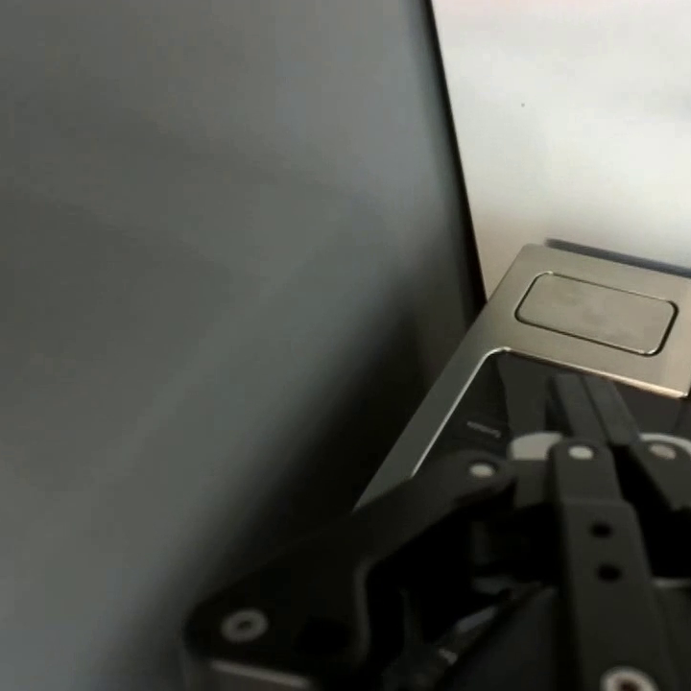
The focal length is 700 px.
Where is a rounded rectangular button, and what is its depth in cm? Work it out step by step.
Pixel: (597, 313)
Edges: (524, 295), (669, 331)
Apparent size = sqrt((669 - 524)**2 + (331 - 295)**2) = 149 px
True size ~ 6.4 cm
Distance from the camera = focal length * true size / apparent size = 700 * 6.4 / 149 = 30.1 cm
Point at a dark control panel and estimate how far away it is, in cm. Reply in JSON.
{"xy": [524, 390], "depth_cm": 28.6}
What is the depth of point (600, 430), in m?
0.14
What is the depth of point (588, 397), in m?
0.15
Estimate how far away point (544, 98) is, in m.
0.29
